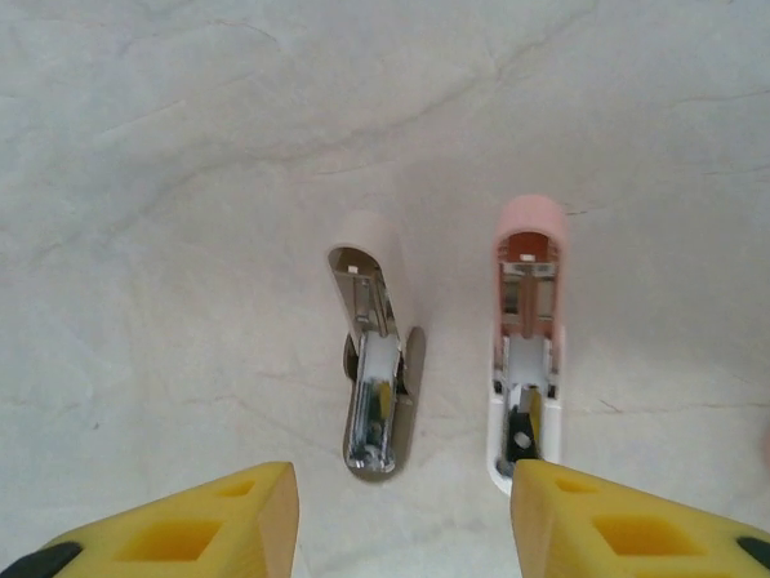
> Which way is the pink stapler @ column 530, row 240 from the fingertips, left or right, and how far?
I'd say 3.8 centimeters to the right.
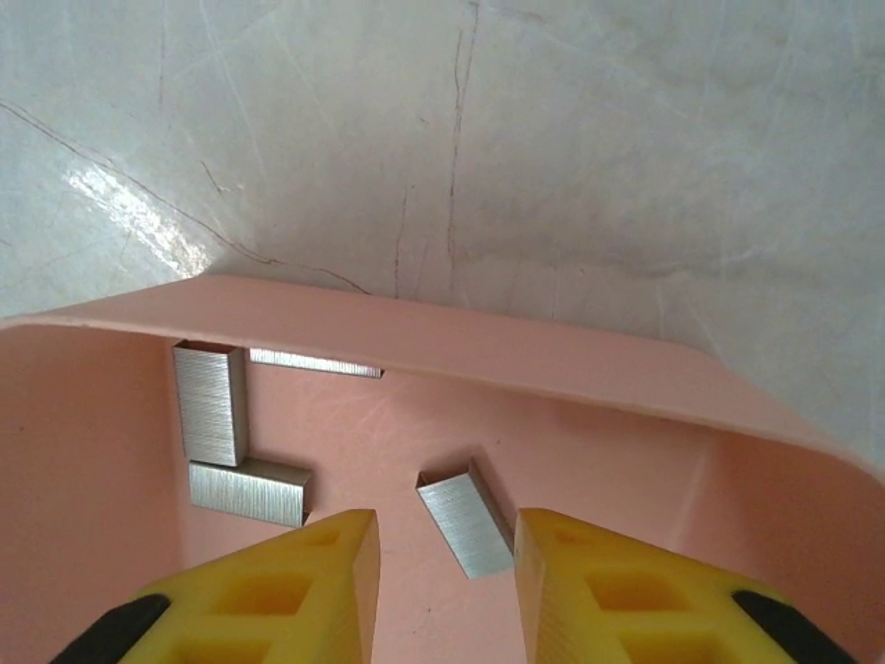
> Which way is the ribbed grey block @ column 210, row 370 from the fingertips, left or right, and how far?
I'd say 4.7 centimeters to the left.
